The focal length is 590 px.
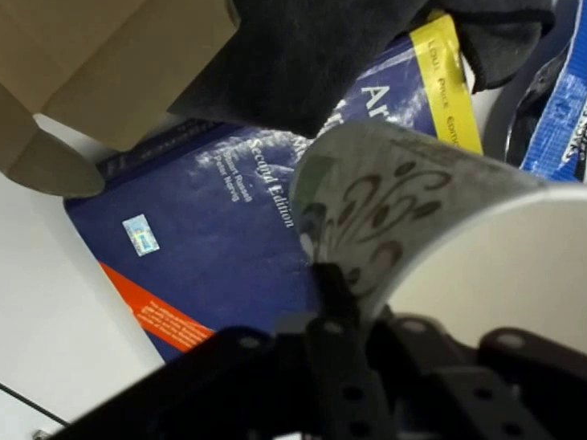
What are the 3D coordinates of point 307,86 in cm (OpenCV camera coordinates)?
(0.6, -6.5, 29.3)

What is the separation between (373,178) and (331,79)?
0.126 m

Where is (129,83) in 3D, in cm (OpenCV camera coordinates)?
(-7.3, -6.1, 25.9)

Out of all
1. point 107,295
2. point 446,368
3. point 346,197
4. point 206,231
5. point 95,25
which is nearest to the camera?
point 446,368

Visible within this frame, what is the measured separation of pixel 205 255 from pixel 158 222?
3.7cm

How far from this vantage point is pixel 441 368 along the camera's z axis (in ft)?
0.358

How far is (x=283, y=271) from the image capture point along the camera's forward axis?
1.240ft

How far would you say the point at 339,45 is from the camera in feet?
0.959

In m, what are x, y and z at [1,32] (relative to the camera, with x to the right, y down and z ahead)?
(-0.119, -0.077, 0.231)

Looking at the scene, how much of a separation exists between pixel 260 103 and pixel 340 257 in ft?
0.492

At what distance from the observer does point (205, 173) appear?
0.335 metres

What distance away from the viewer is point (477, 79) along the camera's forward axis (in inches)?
13.40

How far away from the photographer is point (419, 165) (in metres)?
0.170

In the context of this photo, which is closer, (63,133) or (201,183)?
(63,133)

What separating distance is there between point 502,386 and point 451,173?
69mm

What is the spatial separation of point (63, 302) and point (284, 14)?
24.2 centimetres

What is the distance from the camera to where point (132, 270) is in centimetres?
35.0

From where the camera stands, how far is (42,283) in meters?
0.382

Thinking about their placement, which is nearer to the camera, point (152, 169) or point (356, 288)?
point (356, 288)

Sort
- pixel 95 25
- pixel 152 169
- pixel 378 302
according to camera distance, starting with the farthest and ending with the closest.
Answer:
pixel 152 169, pixel 95 25, pixel 378 302

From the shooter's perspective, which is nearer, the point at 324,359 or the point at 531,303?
the point at 324,359

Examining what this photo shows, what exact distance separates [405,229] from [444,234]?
0.046ft

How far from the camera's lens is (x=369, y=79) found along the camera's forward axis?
33.7cm
